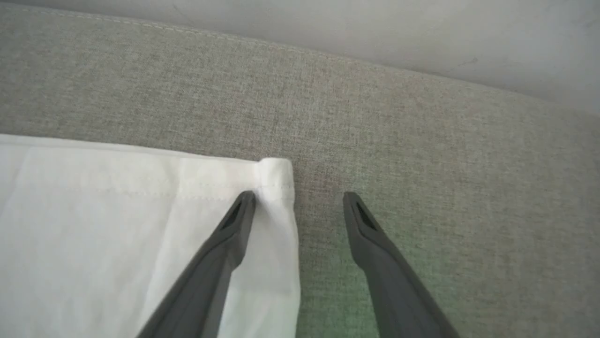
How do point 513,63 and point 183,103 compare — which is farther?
point 513,63

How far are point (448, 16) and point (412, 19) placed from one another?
0.03 meters

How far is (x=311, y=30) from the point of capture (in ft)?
0.72

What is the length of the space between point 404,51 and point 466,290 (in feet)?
0.70

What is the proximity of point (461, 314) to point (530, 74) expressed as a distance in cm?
26.1

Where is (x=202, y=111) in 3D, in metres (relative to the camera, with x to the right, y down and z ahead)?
(-0.054, -0.031, 0.129)

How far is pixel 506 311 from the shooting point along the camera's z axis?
112 mm

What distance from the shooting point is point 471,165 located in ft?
0.45

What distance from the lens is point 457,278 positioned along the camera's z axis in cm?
11.6

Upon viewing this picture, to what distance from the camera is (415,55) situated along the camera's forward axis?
0.23 metres

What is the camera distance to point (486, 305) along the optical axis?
4.43 inches

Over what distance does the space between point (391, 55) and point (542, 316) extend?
0.23m

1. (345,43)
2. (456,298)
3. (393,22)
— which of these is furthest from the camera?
(345,43)

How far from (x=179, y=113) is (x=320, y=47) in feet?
0.56

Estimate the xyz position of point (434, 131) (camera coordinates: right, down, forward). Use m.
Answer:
(0.084, -0.022, 0.140)

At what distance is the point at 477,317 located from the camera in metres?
0.11

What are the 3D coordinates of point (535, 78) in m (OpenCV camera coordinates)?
(0.252, -0.094, 0.232)

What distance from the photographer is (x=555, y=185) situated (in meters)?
0.14

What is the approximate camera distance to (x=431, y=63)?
0.778 ft

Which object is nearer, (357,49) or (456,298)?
(456,298)

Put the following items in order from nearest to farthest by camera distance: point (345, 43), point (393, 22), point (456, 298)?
1. point (456, 298)
2. point (393, 22)
3. point (345, 43)

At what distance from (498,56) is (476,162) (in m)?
0.15

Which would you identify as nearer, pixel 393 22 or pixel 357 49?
pixel 393 22
